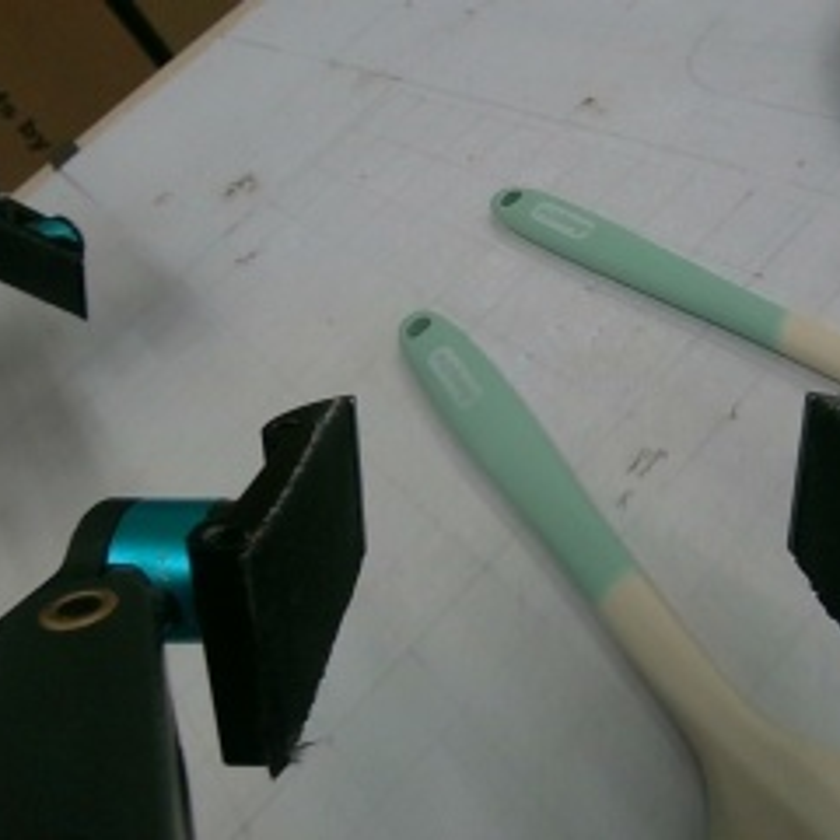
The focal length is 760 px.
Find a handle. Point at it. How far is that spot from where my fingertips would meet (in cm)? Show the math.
Where the fingertips would meet: at (560, 475), depth ≈ 11.2 cm
Handle: at (481, 411), depth ≈ 19.0 cm
Forward = object depth − fingertip depth = 19.0 − 11.2 = 7.8 cm
Right of the fingertips ≈ -1.4 cm
Down from the fingertips ≈ -1.0 cm
Distance = √(forward² + right² + down²) = √(7.8² + (-1.4)² + (-1.0)²) = 8.0 cm
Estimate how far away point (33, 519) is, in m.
0.245
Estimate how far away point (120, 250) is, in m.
0.336
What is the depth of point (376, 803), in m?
0.145
